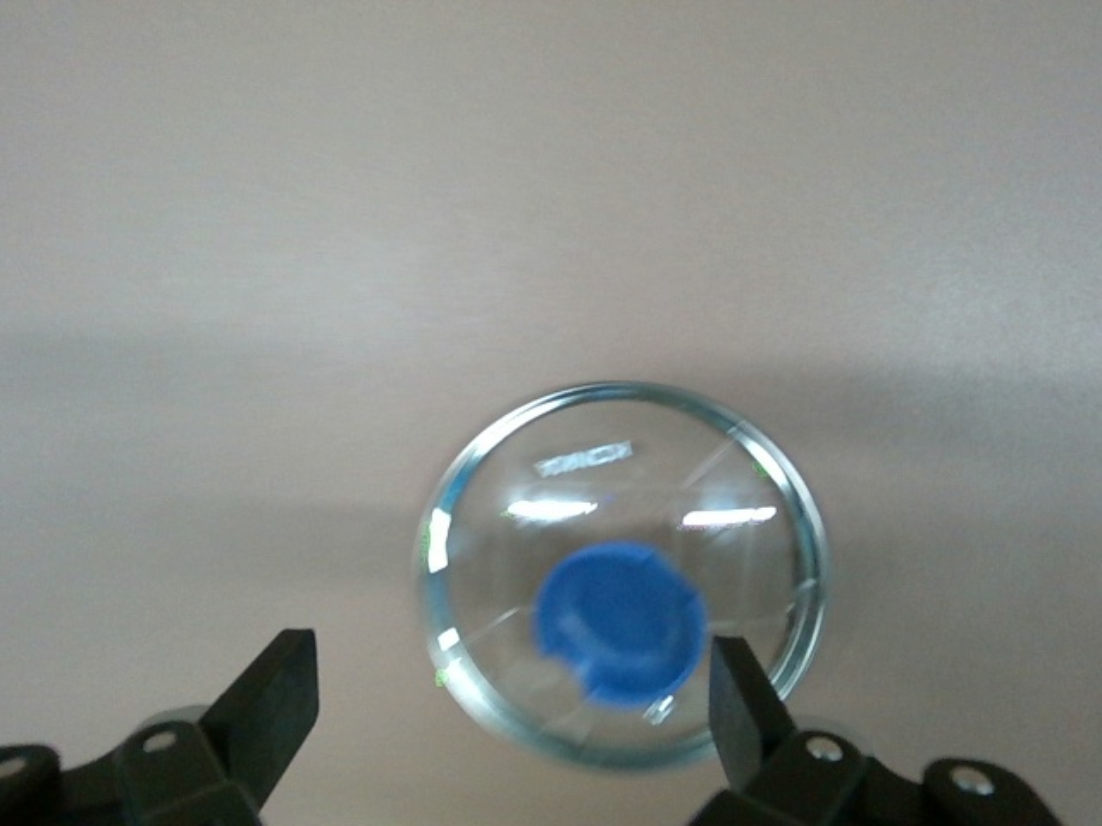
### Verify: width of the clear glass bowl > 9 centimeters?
yes

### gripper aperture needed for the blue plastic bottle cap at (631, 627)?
5.9 centimeters

